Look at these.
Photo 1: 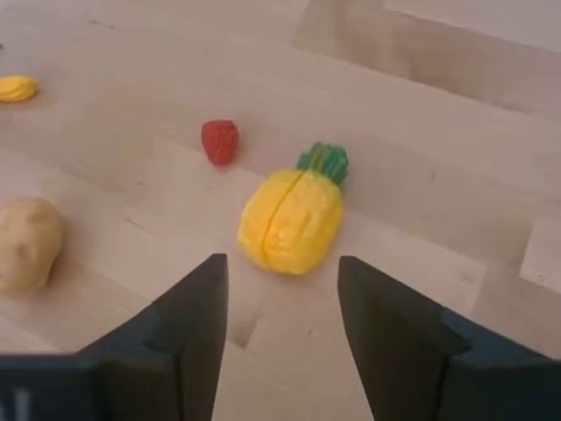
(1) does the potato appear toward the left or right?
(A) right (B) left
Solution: (B) left
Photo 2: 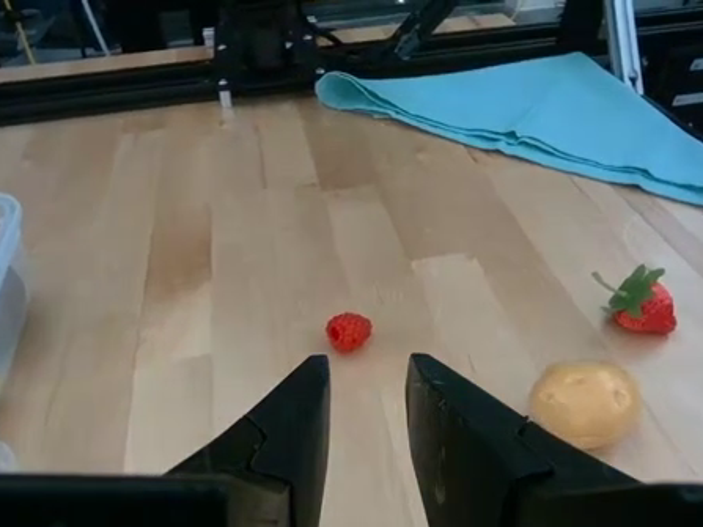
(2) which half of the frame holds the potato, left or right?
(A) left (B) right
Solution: (B) right
